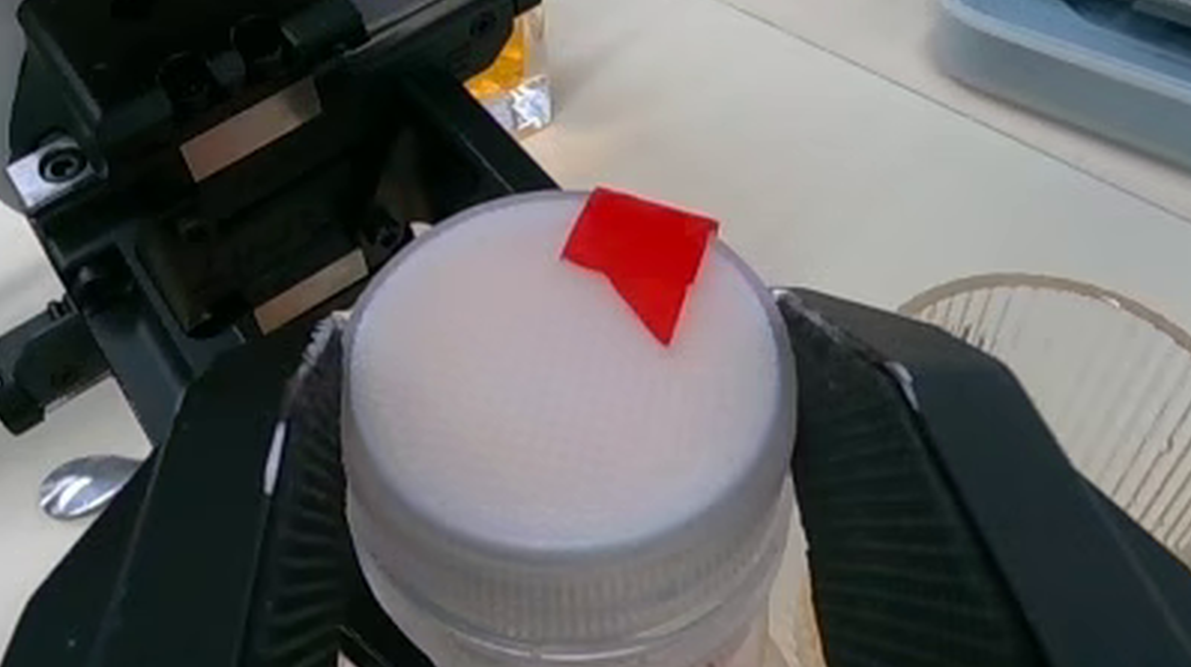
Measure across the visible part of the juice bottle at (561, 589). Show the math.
True size ≈ 3.1 cm
Opposite edges: (375, 589), (767, 589)
Size in pixels = 767 − 375 = 392 px
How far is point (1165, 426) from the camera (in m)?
0.223
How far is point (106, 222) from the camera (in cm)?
13.8
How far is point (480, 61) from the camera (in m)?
0.165
